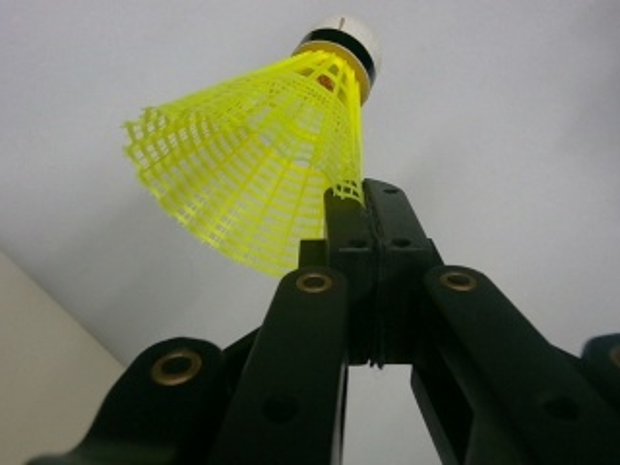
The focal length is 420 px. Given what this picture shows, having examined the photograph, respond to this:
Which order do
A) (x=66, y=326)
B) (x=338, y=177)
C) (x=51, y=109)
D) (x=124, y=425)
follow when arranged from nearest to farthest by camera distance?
1. (x=124, y=425)
2. (x=338, y=177)
3. (x=66, y=326)
4. (x=51, y=109)

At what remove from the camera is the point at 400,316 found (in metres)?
0.086

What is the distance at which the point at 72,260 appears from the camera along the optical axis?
23.3cm

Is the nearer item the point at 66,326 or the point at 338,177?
the point at 338,177

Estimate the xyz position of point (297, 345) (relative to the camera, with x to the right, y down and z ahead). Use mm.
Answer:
(-2, 17, 63)

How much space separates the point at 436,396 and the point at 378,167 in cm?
19.4

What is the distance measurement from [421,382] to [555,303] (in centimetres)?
20.7

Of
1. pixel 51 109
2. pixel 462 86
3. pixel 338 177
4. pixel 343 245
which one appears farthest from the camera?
pixel 462 86

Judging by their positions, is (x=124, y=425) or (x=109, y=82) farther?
(x=109, y=82)

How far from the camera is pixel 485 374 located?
0.055 m

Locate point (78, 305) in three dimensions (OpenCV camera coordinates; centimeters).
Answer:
(-12.2, 3.9, 22.9)

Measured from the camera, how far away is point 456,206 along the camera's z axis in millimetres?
253

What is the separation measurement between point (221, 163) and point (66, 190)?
0.454 ft

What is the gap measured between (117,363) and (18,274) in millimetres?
64

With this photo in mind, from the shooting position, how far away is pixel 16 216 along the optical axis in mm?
235

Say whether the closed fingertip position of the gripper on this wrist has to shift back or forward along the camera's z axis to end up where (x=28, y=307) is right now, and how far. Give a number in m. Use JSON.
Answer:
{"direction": "forward", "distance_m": 0.082}

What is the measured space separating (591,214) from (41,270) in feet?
1.068

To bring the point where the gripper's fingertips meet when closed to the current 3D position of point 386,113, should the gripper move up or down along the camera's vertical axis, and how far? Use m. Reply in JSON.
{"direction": "up", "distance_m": 0.070}

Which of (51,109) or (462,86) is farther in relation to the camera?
(462,86)

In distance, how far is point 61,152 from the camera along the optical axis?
244 mm

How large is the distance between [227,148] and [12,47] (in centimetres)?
19.6

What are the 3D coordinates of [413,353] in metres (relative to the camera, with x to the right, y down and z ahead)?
(0.022, 0.025, 0.086)

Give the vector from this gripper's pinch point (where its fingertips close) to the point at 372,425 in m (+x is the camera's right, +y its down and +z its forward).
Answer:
(0.024, 0.109, 0.119)

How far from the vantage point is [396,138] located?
0.849 feet

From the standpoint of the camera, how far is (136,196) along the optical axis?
0.242 meters

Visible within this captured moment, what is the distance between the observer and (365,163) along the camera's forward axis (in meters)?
0.255

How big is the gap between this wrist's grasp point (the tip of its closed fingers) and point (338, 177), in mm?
16
